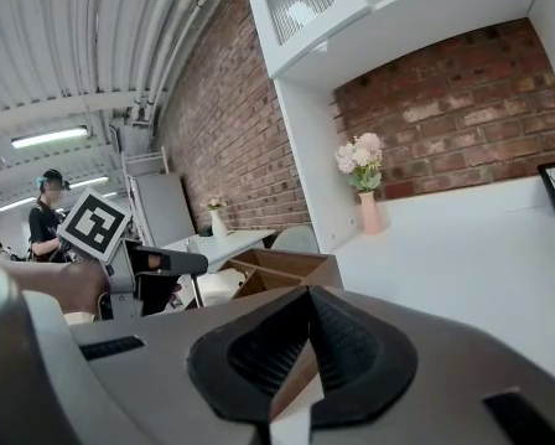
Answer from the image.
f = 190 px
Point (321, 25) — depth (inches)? 10.1 inches, roughly.
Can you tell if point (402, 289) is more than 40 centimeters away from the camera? no
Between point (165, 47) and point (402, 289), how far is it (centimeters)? I'd say 232.6 centimeters.
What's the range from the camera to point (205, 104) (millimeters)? Approximately 1373 millimeters.
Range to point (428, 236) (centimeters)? Maybe 37.7 centimeters.
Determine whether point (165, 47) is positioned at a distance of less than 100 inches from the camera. yes
